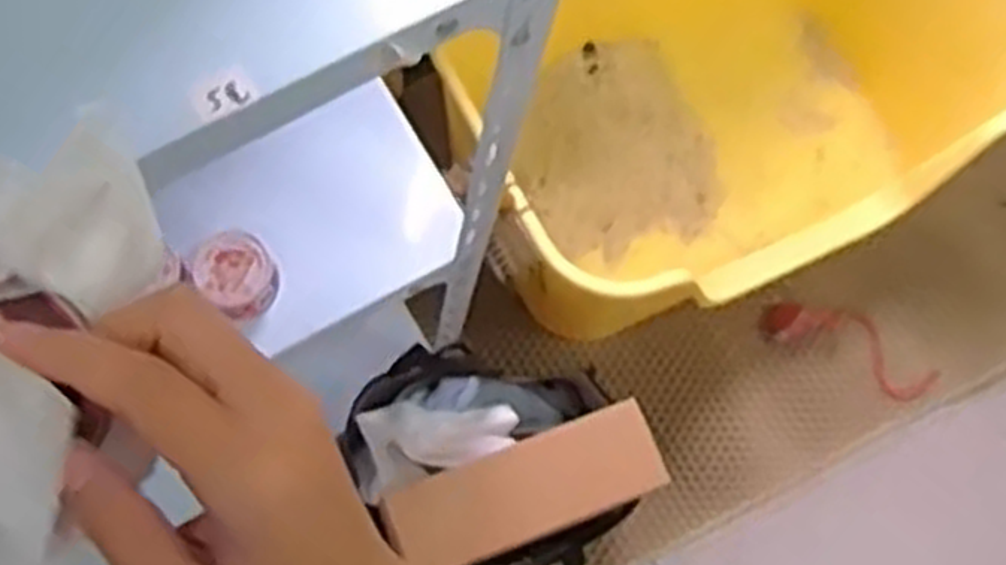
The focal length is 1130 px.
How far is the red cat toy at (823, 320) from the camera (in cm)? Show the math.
Opposite edges: (769, 304), (935, 385)
Actual size: about 23.3 cm
Apparent size = sqrt((935 - 769)^2 + (385 - 304)^2) = 185 px
Distance = focal length * actual size / apparent size = 1130 * 23.3 / 185 = 142.3 cm
